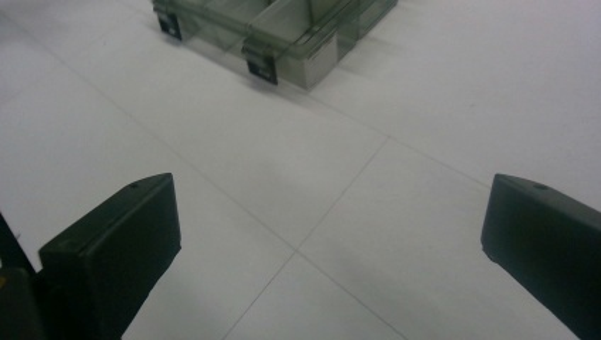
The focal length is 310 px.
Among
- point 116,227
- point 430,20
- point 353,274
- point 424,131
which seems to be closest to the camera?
point 116,227

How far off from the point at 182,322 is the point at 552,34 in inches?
12.17

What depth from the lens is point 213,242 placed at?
0.181m

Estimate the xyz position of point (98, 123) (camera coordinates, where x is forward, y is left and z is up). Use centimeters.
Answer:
(24.8, 16.3, 3.7)

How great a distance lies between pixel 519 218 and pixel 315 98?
0.549 ft

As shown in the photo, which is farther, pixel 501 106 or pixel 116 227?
pixel 501 106

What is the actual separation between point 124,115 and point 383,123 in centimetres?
20.4

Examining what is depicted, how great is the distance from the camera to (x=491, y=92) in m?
0.204

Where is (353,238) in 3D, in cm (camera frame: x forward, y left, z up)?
(16.9, -3.0, -3.8)

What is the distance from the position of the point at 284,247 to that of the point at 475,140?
0.132 metres

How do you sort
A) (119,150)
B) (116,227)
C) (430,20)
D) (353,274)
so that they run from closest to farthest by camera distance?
(116,227)
(353,274)
(119,150)
(430,20)

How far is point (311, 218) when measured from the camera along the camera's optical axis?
179mm

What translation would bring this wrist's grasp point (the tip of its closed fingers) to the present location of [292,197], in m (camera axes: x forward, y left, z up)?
(0.076, 0.013, -0.011)

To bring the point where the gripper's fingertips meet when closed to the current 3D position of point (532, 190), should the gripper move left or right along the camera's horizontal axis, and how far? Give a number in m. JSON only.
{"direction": "right", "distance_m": 0.049}

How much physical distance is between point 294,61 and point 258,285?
0.140m

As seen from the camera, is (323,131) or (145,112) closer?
(323,131)

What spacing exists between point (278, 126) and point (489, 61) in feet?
0.516

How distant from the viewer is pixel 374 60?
0.236 metres

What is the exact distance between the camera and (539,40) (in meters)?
0.221

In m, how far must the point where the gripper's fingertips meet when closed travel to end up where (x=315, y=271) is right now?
0.070

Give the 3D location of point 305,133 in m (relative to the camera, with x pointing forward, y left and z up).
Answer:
(0.211, -0.004, 0.024)

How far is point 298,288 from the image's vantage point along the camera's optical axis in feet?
0.527

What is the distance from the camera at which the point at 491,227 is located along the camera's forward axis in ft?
0.285

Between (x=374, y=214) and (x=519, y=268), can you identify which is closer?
(x=519, y=268)

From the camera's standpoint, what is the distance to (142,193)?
76mm

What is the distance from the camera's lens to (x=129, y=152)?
0.228 m

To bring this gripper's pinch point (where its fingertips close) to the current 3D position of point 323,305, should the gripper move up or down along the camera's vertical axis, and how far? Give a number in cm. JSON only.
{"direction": "down", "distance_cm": 6.2}
